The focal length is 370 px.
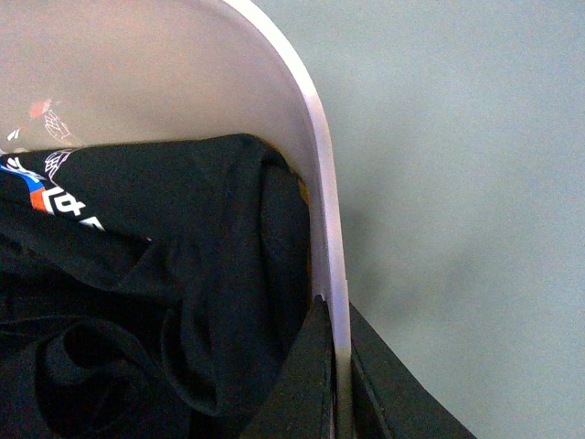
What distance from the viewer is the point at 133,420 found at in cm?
21.1

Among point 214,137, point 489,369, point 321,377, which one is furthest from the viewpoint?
point 489,369

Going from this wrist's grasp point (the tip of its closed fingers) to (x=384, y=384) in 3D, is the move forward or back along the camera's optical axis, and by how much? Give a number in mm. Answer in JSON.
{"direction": "back", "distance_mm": 32}

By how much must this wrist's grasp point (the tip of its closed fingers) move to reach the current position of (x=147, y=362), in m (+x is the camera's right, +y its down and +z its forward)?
(-0.093, 0.059, 0.112)

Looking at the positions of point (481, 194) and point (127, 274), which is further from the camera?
point (481, 194)

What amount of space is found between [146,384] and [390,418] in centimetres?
19.3

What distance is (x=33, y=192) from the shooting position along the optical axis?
0.232 meters

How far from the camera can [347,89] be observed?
32.5 centimetres

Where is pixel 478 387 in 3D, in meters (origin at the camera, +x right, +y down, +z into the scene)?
(0.149, 0.131, 0.289)

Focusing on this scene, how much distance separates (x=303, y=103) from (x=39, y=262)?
24.1 centimetres

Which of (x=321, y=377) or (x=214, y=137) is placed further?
(x=214, y=137)

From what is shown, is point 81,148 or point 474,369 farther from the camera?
point 474,369

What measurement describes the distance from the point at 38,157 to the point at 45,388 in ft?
0.448

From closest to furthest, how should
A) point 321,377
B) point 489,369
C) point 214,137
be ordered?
1. point 321,377
2. point 214,137
3. point 489,369

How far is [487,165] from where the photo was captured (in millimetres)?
307

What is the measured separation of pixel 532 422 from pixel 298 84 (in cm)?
33.0

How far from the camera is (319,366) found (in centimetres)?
7.2

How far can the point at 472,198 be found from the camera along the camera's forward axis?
1.002ft

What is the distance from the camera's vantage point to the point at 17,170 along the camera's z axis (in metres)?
0.229

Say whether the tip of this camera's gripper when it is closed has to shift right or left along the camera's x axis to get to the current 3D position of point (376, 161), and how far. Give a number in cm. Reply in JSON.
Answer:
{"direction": "right", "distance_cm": 6.4}

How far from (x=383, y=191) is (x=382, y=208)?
0.56 inches

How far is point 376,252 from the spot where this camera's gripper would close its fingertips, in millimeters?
216

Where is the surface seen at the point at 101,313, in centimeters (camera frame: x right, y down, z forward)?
(-12.6, 5.8, 23.7)

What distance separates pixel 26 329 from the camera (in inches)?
9.07

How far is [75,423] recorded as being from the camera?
0.202 m

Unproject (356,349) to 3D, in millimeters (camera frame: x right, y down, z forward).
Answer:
(13, 26, 77)

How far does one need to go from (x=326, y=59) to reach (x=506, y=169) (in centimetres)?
18.4
